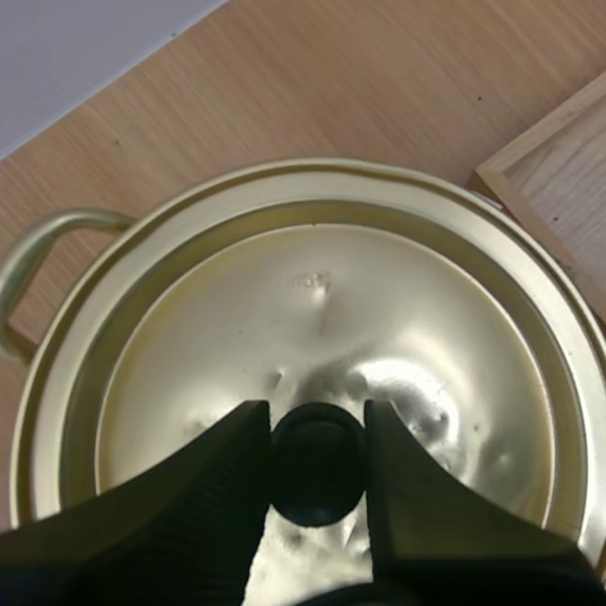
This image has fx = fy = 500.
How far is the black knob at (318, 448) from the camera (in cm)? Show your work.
Real span ≈ 2.8 cm
Edge pixels: (315, 527), (320, 403)
Span in pixels = √((320 - 315)² + (527 - 403)²) = 124 px
Depth = focal length × real span / span in pixels = 500 × 2.8 / 124 = 11.3 cm
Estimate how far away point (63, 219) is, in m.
0.139
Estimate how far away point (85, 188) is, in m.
0.234
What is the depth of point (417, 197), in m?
0.150
